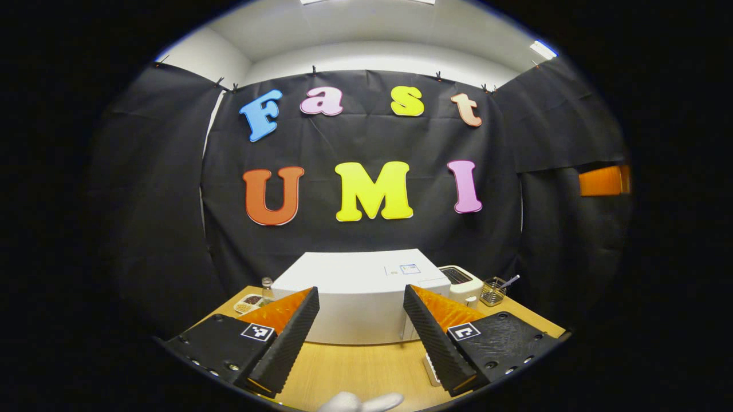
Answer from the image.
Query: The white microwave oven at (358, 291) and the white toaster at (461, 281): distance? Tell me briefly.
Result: Around 328 mm.
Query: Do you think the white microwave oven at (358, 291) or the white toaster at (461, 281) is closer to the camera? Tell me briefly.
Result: The white microwave oven, it seems.
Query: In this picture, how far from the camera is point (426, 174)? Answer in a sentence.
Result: The depth is 789 mm.
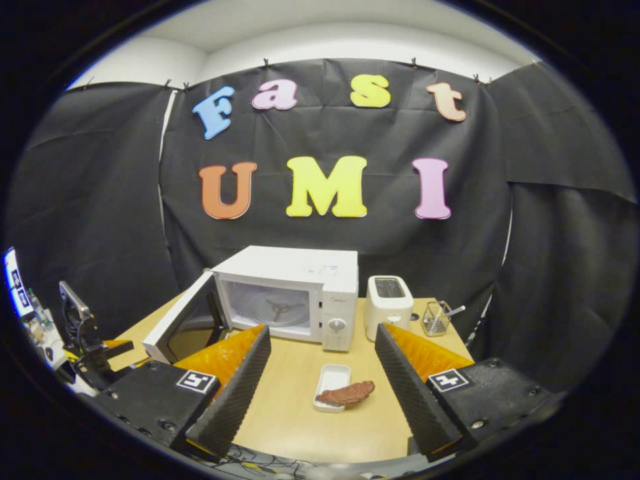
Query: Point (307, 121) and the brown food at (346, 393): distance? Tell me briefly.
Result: Around 1118 mm.
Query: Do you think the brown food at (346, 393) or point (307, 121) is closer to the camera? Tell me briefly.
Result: The brown food at (346, 393), it seems.
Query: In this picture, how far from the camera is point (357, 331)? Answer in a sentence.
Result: The depth is 635 mm.
